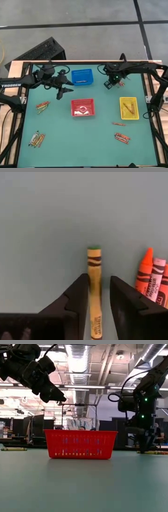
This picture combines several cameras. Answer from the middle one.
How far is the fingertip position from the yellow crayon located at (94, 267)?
Approx. 1.9 centimeters
